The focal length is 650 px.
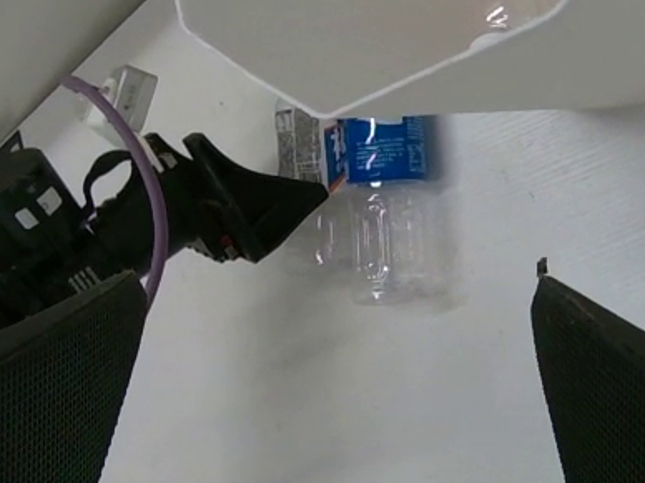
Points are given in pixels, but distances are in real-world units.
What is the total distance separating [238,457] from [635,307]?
0.438 meters

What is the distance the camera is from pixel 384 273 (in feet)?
1.827

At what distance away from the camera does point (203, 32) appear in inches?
10.94

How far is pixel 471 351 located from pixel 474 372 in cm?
1.7

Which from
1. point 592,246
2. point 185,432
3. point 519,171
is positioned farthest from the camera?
point 185,432

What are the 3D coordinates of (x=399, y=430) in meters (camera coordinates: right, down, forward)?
(0.067, 0.161, 0.558)

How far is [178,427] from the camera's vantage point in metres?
0.757

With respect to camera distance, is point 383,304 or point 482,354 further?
point 383,304

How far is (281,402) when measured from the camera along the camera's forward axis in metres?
0.648

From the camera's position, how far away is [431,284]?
52.8cm

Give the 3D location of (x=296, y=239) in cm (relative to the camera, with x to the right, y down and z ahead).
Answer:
(-2.3, -0.2, 62.1)

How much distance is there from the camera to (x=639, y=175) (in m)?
0.418

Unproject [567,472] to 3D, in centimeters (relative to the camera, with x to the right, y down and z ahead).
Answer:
(4.7, 4.4, 12.2)

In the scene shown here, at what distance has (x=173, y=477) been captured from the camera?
0.767 meters

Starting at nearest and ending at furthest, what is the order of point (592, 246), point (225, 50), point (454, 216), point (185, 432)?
point (225, 50) → point (592, 246) → point (454, 216) → point (185, 432)

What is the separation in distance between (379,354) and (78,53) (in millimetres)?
552

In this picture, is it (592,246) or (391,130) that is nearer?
(592,246)

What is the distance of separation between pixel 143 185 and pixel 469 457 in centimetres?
32.6

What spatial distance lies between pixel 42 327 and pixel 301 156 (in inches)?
16.92

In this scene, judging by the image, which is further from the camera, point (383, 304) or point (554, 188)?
point (383, 304)

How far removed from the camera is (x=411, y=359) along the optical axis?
54.6 centimetres

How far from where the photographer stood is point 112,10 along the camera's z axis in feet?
2.512

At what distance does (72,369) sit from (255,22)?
20.9 centimetres
